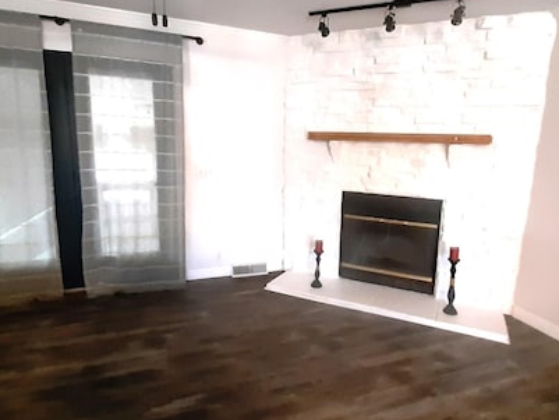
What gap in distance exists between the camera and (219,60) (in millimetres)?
3279

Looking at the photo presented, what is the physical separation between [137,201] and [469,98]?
9.47 ft

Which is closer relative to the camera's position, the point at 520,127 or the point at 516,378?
the point at 516,378

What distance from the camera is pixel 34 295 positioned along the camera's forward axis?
3168 millimetres

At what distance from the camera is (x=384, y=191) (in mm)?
3083

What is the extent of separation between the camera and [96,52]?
2872mm

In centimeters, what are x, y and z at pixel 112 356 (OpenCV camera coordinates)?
(-103, 93, 240)

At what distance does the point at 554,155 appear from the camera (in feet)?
7.48

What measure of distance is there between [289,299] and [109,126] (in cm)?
207

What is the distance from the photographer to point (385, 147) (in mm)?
3011

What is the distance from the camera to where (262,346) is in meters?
2.44

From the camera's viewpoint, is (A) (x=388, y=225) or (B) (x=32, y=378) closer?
(B) (x=32, y=378)

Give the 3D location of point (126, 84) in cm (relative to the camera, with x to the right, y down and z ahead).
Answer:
(-120, -102, 297)

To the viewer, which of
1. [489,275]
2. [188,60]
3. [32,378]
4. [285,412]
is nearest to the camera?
[285,412]

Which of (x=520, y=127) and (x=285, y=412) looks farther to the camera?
(x=520, y=127)

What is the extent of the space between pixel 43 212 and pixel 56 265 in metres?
0.46

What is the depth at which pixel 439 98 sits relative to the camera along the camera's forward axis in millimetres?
2708

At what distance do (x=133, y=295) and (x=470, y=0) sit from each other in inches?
139

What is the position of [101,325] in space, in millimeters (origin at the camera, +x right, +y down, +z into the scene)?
(-1278, 846, 2782)

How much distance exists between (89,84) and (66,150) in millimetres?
573

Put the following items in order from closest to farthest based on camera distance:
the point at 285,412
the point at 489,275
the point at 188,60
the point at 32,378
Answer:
the point at 285,412 → the point at 32,378 → the point at 489,275 → the point at 188,60

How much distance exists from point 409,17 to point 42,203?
3.25m

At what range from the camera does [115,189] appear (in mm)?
3104
